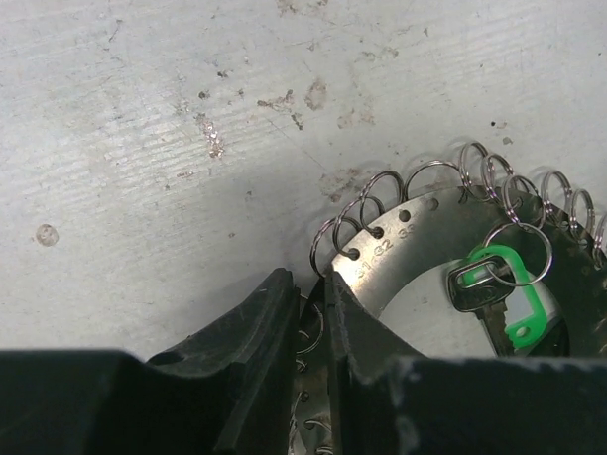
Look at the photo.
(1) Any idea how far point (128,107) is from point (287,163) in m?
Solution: About 0.054 metres
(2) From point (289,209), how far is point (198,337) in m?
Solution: About 0.072 metres
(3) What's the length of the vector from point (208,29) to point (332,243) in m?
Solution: About 0.083 metres
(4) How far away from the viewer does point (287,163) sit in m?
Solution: About 0.150 metres
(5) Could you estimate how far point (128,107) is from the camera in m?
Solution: About 0.141 metres
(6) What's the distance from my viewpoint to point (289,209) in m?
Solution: About 0.152 metres
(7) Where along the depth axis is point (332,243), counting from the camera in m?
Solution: About 0.156 metres
